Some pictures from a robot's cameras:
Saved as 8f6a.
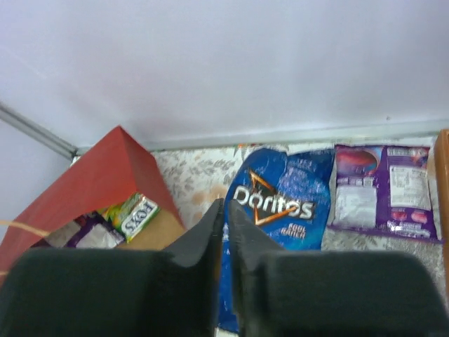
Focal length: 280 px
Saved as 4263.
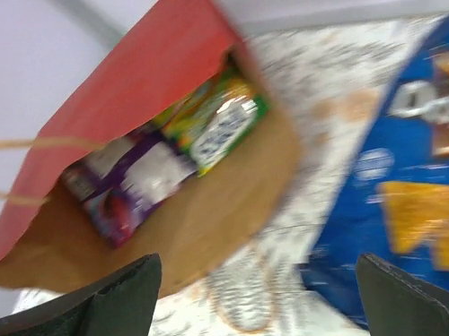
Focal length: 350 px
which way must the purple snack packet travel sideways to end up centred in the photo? Right.
